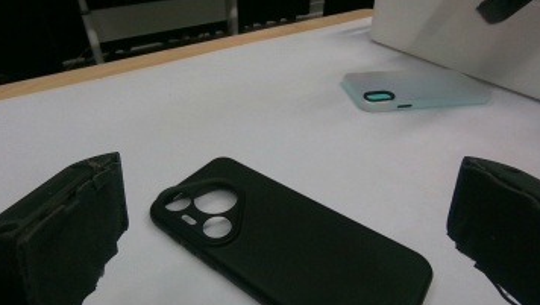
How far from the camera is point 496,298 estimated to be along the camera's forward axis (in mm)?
182

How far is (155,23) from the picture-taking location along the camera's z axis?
164.4 centimetres

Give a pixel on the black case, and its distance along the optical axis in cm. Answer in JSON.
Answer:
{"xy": [299, 258], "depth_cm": 18.4}

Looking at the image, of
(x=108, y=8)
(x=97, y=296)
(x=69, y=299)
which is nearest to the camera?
(x=69, y=299)

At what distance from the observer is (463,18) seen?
387mm

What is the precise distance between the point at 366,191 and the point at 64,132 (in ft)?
0.869

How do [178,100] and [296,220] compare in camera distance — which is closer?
[296,220]

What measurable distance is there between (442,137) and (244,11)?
230.1 centimetres

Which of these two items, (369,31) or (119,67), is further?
(369,31)

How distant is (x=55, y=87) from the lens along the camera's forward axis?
0.391 m

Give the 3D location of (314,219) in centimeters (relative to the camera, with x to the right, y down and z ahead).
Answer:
(2.8, 4.2, 20.8)

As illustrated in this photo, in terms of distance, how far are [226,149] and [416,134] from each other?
17.5 cm

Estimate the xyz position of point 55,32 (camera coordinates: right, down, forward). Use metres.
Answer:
(-1.020, -0.570, 1.506)

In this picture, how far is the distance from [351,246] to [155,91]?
26.9cm

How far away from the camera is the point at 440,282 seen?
7.41 inches

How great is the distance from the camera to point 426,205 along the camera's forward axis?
236mm

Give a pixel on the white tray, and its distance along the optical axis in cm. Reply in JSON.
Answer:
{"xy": [481, 31], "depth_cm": 37.7}

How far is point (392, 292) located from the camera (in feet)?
0.562

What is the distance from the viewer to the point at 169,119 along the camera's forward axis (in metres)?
0.313

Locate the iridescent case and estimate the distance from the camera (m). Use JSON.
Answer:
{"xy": [420, 91], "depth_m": 0.373}
